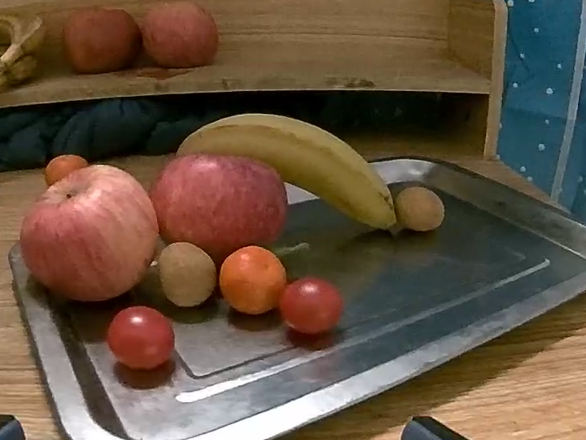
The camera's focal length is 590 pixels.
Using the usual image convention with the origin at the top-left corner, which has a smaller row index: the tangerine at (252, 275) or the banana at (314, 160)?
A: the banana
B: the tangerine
A
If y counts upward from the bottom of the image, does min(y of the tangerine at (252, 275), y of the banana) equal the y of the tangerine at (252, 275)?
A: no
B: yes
B
